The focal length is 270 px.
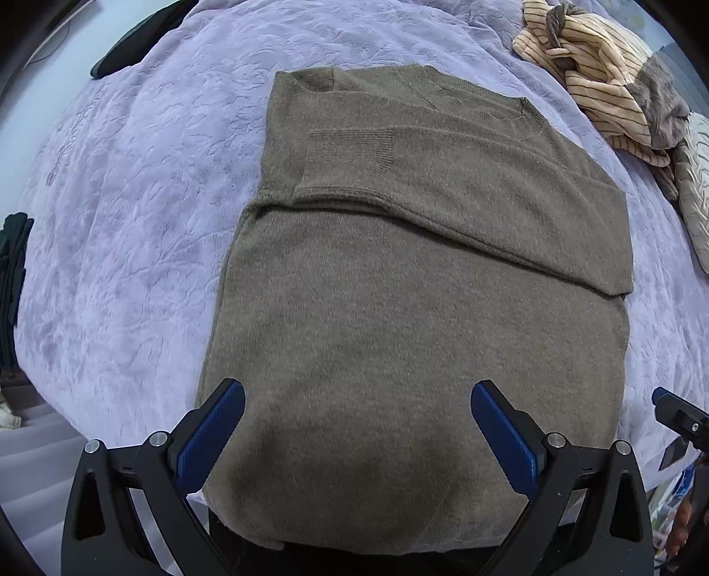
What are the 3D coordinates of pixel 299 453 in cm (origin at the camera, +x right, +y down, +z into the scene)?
(-3.8, 10.3, 16.1)

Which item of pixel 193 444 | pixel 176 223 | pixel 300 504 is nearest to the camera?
pixel 193 444

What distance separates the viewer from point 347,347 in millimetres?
182

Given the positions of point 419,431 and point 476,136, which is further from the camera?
point 476,136

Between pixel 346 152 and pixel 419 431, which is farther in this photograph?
pixel 346 152

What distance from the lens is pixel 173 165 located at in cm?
20.8

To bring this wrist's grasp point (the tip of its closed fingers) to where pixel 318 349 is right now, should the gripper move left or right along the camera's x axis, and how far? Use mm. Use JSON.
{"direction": "left", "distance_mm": 25}

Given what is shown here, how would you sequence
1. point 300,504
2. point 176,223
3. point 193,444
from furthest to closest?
point 176,223 > point 300,504 > point 193,444

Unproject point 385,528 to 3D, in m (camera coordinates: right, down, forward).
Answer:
(0.022, 0.171, 0.151)

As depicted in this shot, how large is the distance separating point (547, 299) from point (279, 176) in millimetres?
250

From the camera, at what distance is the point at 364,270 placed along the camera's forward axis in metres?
0.194

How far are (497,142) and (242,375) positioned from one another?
0.306m

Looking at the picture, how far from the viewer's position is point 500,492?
6.06 inches

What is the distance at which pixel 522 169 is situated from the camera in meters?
0.213

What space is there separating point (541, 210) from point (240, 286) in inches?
10.87

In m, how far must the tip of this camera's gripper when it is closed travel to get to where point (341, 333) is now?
0.055

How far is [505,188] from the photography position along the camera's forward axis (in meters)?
0.210

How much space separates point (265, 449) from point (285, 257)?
0.458 feet

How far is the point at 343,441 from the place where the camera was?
16.4 centimetres

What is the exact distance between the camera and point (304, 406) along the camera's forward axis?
0.554 ft

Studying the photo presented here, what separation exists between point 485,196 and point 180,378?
0.300 m

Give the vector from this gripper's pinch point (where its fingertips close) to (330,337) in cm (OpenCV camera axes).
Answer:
(-1.7, -1.0, 5.2)

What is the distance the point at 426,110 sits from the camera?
0.218 meters

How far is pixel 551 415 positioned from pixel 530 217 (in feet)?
0.577

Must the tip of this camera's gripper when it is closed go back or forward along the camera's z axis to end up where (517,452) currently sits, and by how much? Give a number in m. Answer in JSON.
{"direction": "back", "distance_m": 0.068}

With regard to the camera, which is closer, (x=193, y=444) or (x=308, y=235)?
(x=193, y=444)

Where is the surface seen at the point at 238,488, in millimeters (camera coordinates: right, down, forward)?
(-89, 143, 157)
